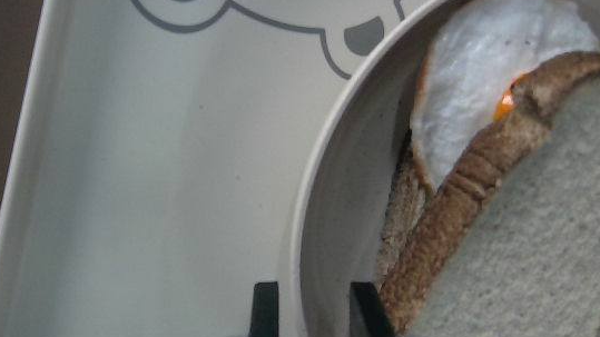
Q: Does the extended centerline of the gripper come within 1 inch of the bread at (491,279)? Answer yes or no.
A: No
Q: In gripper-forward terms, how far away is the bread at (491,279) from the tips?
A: 2.2 centimetres
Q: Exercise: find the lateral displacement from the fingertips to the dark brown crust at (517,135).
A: Right by 6.1 centimetres
